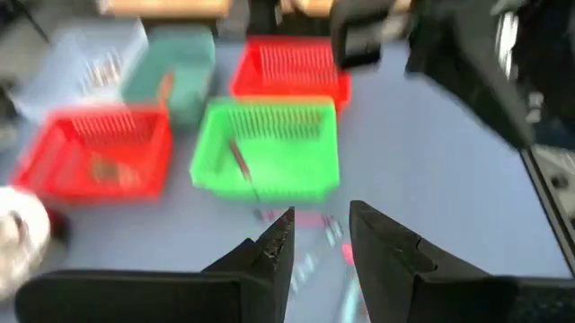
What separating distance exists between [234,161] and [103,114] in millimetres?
176

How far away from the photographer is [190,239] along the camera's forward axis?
1.058 feet

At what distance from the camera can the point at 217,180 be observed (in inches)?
11.82

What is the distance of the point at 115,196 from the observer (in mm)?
342

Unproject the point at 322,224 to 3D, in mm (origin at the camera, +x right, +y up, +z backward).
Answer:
(35, -67, -322)

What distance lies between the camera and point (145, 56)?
44.4 centimetres

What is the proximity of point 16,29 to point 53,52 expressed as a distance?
2.405 meters

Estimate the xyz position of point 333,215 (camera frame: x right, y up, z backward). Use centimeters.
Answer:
(4.9, -5.8, -32.8)

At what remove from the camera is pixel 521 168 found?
350 millimetres

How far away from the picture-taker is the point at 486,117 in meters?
0.155

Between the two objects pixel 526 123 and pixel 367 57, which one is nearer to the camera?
pixel 526 123

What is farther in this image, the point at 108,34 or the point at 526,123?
the point at 108,34

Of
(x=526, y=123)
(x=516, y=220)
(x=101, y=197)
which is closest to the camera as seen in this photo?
(x=526, y=123)

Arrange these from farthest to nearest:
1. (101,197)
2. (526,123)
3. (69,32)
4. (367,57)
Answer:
(69,32) → (101,197) → (367,57) → (526,123)

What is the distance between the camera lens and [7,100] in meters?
0.447

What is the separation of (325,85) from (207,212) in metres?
0.255

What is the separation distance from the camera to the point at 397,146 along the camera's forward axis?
37.6cm

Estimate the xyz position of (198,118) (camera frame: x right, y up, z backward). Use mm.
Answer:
(-132, 65, -416)

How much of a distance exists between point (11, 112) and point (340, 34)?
20.67 inches

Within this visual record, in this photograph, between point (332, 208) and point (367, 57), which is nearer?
point (367, 57)

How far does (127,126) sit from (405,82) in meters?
0.402

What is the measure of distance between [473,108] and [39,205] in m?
0.417

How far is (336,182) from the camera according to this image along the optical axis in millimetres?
290
